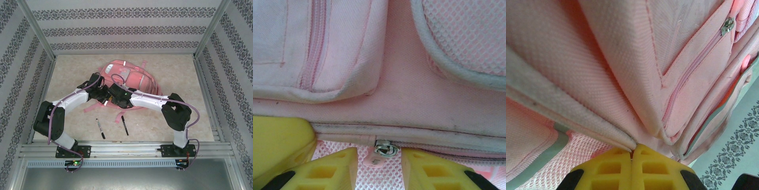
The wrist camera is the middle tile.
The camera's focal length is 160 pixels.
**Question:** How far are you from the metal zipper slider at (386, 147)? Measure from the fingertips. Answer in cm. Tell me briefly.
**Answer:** The separation between the fingertips and the metal zipper slider at (386, 147) measures 1.5 centimeters.

